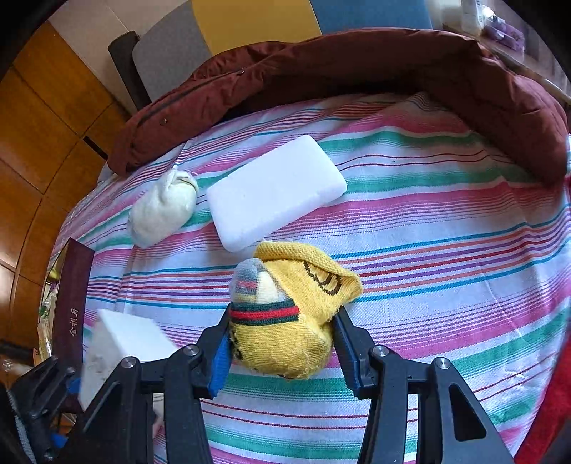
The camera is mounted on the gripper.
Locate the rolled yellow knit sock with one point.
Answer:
column 286, row 336
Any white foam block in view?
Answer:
yes
